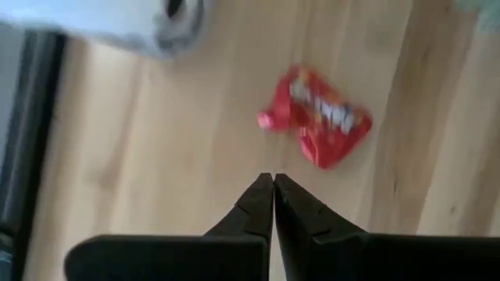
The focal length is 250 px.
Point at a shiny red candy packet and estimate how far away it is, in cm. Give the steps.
Pixel: (309, 110)
Opposite edges: (276, 91), (354, 146)
Size in the image = sqrt((354 - 276)^2 + (146 - 91)^2) = 95 px
Physical size ≈ 7.6 cm
Distance from the camera = focal length * physical size / size in the image = 250 * 7.6 / 95 = 20.0 cm
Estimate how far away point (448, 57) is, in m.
0.189
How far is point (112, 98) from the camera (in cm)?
25.7
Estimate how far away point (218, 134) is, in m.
0.232
